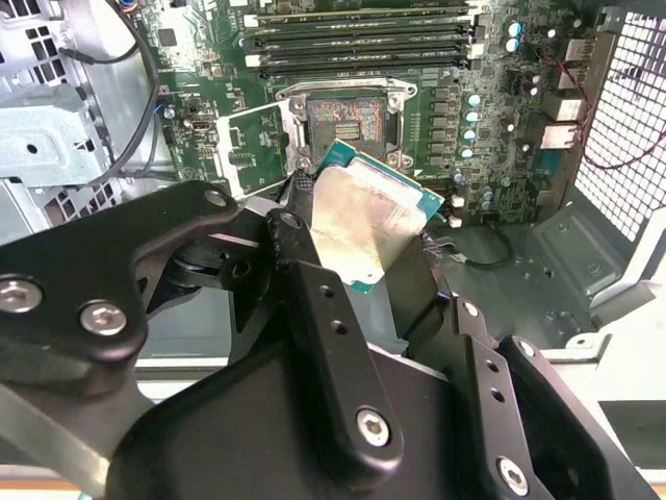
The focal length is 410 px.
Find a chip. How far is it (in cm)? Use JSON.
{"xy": [359, 207], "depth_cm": 14.3}
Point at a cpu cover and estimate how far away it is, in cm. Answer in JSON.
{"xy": [247, 148], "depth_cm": 32.7}
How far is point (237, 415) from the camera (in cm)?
6.1
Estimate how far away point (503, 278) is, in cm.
30.9
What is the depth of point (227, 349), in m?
0.256
